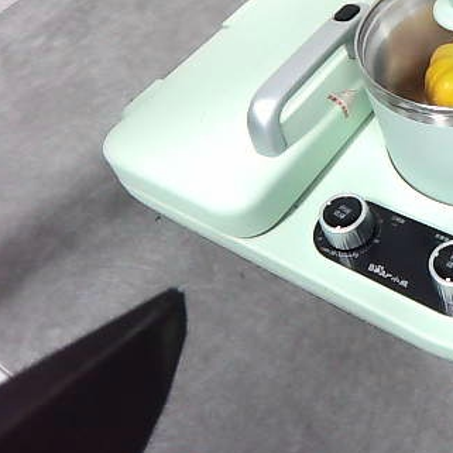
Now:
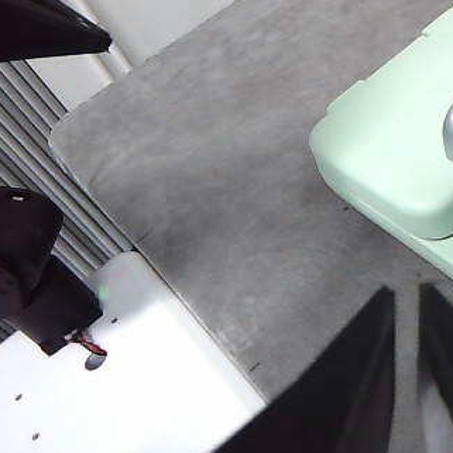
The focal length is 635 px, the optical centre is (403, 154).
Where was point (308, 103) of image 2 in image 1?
[106, 110]
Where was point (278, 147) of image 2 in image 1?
[75, 161]
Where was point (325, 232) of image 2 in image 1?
[136, 246]
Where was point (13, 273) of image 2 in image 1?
out of view
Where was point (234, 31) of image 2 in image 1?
[13, 38]
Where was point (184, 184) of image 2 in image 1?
out of view
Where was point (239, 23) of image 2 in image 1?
[18, 28]
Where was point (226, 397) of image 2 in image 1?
hidden
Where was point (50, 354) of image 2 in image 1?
out of view
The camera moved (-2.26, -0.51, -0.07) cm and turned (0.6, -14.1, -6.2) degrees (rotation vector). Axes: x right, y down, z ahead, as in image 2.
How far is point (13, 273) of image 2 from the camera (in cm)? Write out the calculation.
Match in image 1: out of view, so can't triangulate
Depth ≈ 47.9 cm
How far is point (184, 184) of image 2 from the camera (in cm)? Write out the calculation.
Match in image 1: out of view, so can't triangulate
Depth ≈ 67.8 cm
